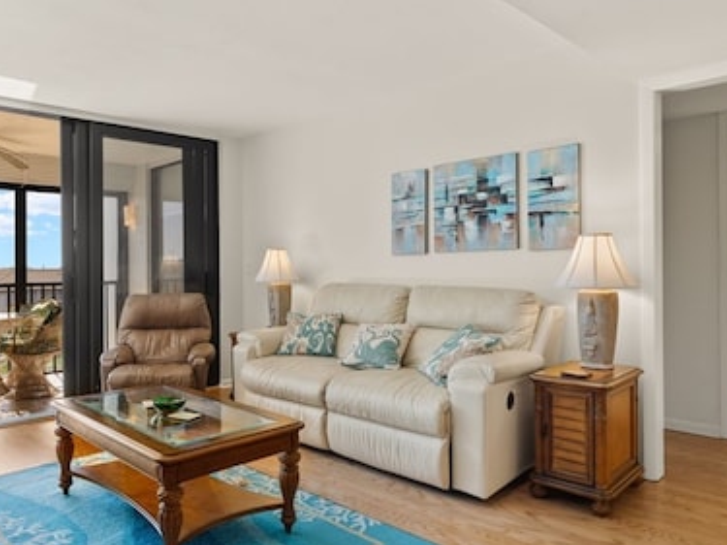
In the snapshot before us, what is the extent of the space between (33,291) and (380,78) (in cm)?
472

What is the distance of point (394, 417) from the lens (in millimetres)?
3052

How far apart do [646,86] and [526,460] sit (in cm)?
213

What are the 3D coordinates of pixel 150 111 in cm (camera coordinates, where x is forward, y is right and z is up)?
(441, -171, 129)

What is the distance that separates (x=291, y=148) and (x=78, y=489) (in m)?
3.37

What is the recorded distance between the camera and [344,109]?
15.3 feet

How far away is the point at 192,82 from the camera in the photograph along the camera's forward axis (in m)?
3.73

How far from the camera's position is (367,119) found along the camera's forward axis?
461cm

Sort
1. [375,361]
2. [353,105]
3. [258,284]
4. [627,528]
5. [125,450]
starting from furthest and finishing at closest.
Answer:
[258,284]
[353,105]
[375,361]
[627,528]
[125,450]

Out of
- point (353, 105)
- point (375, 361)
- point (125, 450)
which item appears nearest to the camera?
point (125, 450)

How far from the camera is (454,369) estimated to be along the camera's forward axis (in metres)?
2.98

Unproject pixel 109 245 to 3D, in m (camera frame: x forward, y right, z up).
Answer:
(4.61, -2.15, 0.23)

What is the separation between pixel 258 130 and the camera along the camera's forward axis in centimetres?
531

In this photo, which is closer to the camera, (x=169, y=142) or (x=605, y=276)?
(x=605, y=276)

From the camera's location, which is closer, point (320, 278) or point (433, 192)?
point (433, 192)

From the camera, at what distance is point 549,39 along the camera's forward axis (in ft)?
10.8

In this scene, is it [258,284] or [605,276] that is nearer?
[605,276]

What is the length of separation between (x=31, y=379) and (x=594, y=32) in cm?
500

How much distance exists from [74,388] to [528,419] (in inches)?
133

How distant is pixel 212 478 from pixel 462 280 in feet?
7.09

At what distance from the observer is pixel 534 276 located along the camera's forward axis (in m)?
3.75

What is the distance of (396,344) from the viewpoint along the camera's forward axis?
366 cm

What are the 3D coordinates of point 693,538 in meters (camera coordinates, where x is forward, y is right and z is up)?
(2.63, 1.36, -1.12)
